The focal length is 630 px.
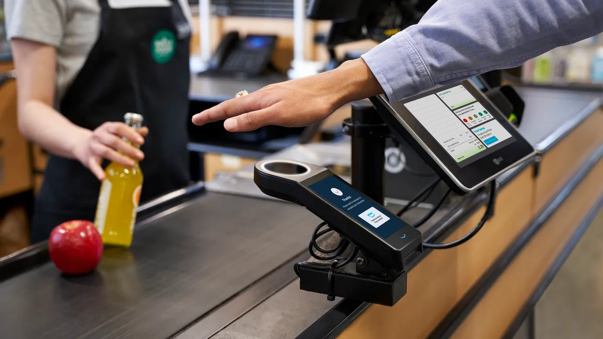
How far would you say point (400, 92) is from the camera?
33.9 inches

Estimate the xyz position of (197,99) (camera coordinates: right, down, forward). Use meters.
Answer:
(-0.56, -0.38, 3.43)

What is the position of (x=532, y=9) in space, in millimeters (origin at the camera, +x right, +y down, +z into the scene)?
(320, -222, 879)

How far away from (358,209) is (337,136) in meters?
1.54

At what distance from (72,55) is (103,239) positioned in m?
0.59

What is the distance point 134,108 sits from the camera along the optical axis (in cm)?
178

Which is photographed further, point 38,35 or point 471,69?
point 38,35

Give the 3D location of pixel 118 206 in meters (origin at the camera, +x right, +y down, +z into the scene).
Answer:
(-0.37, 0.07, 1.27)

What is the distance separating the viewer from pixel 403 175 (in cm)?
157

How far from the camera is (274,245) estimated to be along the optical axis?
1310mm

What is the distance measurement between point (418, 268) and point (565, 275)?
121 centimetres

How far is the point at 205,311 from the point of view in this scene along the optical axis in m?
1.02

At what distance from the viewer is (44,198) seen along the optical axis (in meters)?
1.78

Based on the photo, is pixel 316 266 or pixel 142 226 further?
pixel 142 226

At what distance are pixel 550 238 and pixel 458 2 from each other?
151 cm

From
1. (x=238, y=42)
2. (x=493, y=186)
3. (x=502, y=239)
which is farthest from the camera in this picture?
(x=238, y=42)

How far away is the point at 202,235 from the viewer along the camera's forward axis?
1.37 m

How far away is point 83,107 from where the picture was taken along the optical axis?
1698 millimetres

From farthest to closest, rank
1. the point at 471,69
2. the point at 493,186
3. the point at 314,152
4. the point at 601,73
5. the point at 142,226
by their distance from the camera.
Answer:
the point at 601,73, the point at 314,152, the point at 142,226, the point at 493,186, the point at 471,69

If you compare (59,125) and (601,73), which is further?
(601,73)

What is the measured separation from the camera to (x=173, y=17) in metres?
1.86

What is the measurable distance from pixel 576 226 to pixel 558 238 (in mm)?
278

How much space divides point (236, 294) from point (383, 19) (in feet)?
2.95
